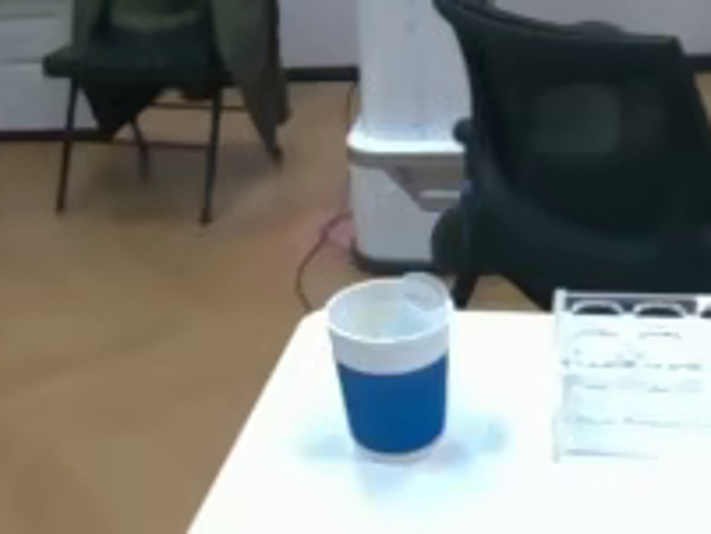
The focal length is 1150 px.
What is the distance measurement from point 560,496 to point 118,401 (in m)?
1.558

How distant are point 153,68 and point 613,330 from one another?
216.3cm

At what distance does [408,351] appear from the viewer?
26.10 inches

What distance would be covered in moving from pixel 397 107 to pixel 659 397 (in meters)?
1.705

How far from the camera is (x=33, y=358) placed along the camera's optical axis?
7.476 ft

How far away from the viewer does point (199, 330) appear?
232.6 cm

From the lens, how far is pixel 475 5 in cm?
133.8

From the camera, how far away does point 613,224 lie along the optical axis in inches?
53.35

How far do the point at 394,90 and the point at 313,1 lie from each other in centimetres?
140.7

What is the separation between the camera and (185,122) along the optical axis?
348.8cm

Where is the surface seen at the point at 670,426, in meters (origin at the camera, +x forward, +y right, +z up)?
(0.706, 0.188, -0.094)

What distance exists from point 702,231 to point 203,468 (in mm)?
988

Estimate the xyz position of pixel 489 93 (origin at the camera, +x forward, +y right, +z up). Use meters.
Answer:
(1.498, 0.175, 0.230)

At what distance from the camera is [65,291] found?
2.523 m

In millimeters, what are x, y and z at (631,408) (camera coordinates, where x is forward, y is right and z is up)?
(721, 169, -85)

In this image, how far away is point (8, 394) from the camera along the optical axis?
85.70 inches

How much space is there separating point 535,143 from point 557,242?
0.130 meters

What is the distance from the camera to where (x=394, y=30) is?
229.3 cm
